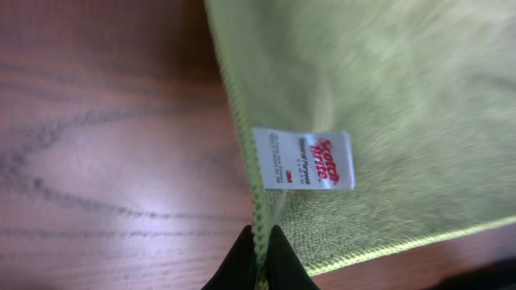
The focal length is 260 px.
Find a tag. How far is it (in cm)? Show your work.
Pixel: (305, 158)
Endpoints: (303, 133), (303, 188)
Size in pixels = 188 - 133 = 55 px
Physical size ≈ 3.2 cm
Depth = focal length · physical size / size in pixels = 260 · 3.2 / 55 = 15.1 cm
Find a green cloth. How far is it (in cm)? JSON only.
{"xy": [388, 69], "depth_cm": 17.4}
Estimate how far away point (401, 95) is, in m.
0.18
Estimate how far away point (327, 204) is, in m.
0.15
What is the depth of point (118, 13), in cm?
12.9
